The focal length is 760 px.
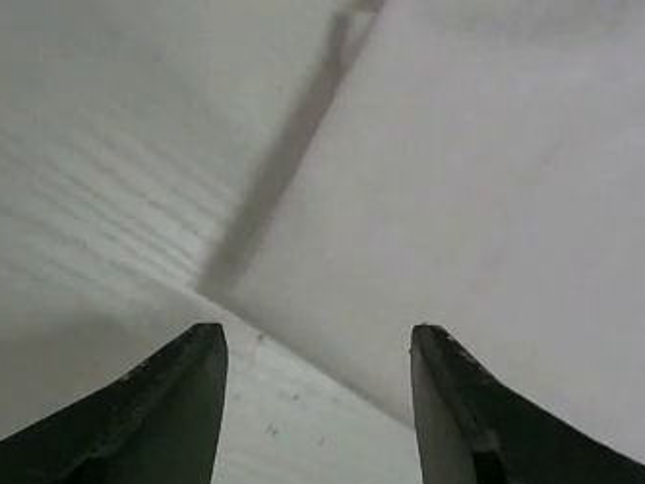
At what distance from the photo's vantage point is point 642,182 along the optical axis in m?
0.275

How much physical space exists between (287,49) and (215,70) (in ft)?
0.070

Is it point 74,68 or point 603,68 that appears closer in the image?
point 74,68

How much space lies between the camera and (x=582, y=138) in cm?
25.6

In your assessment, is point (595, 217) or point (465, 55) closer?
point (465, 55)

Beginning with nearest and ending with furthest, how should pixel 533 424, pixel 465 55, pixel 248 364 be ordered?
pixel 533 424
pixel 248 364
pixel 465 55

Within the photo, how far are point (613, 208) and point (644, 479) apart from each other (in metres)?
0.210

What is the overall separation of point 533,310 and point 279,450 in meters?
0.099

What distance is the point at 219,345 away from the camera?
171mm

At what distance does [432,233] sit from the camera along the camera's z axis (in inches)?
8.68

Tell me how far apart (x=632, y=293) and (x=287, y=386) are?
5.77 inches

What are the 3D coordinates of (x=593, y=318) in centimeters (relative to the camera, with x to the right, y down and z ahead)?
(9.4, 2.7, 26.0)

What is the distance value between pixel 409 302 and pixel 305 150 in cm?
5.4

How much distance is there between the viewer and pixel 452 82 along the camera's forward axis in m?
0.224

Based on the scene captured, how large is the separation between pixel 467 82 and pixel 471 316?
0.232 feet

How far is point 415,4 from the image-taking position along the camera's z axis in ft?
0.712

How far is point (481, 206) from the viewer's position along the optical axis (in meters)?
0.231

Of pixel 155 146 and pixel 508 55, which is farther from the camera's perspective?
pixel 508 55

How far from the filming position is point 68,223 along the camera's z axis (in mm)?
165

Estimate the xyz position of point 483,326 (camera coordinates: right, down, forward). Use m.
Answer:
(0.050, 0.026, 0.231)

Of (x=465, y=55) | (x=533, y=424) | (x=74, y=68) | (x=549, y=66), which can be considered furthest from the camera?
(x=549, y=66)

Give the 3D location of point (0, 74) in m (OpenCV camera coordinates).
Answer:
(-0.066, -0.035, 0.158)

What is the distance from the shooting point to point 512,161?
238 mm
